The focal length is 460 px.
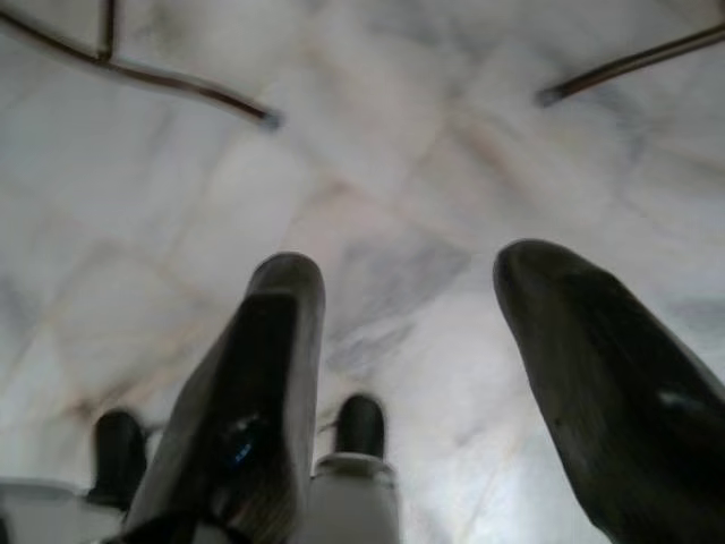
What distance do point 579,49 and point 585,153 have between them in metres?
0.22

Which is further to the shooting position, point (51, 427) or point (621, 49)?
point (621, 49)

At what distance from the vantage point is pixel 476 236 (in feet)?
2.24

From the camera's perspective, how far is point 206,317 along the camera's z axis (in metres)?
0.67

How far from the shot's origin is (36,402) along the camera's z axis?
651 millimetres

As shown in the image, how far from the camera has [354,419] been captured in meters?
0.63

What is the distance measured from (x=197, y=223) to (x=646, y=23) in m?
0.88

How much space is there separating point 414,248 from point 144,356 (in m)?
0.42

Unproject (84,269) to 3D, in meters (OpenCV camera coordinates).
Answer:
(-0.432, 0.006, 0.707)

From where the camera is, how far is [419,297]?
67.1 centimetres

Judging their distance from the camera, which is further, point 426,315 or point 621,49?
point 621,49

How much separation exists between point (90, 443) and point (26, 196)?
458 mm

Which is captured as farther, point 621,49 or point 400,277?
point 621,49

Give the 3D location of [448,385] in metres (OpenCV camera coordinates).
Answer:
(0.125, 0.173, 0.652)

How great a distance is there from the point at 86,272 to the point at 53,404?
0.20 meters

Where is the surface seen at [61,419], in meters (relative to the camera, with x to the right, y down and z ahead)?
(-0.428, 0.222, 0.647)

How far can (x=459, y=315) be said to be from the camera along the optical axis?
26.22 inches

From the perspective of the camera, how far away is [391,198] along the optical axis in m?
0.70

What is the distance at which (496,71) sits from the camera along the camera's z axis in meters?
0.80

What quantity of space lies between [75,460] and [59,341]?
0.17 metres

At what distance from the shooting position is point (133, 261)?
27.47 inches
